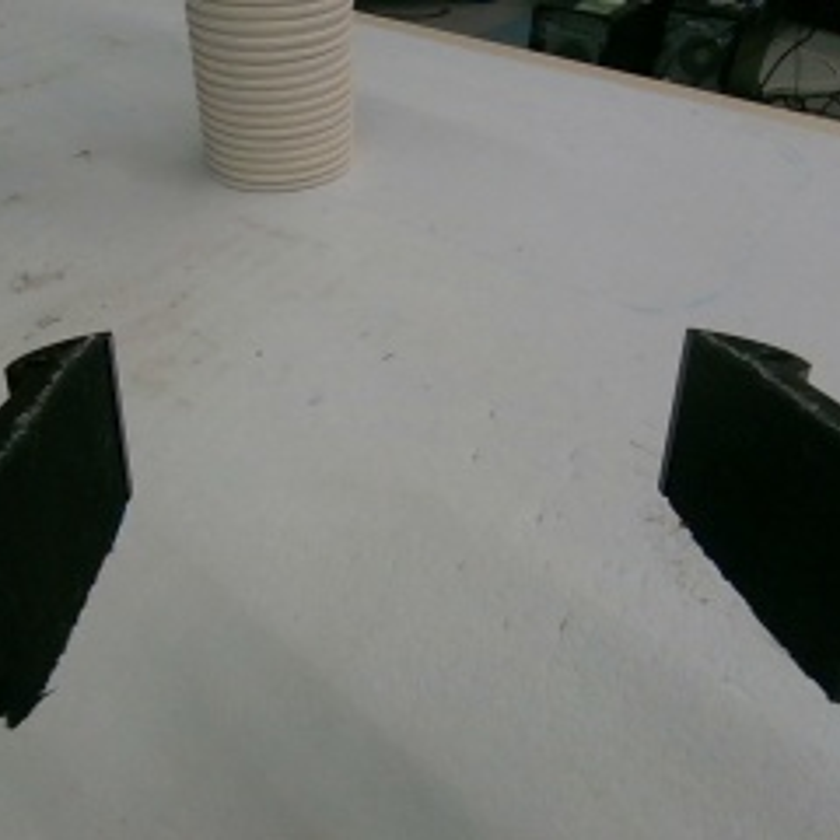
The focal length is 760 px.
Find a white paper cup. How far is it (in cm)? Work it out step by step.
Pixel: (271, 43)
Edge pixels: (197, 94), (351, 94)
Apparent size = 351 - 197 = 154 px
True size ~ 6.8 cm
Depth = focal length * true size / apparent size = 760 * 6.8 / 154 = 33.6 cm
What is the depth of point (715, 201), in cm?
33.2
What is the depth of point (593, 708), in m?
0.169
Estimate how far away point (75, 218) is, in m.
0.336
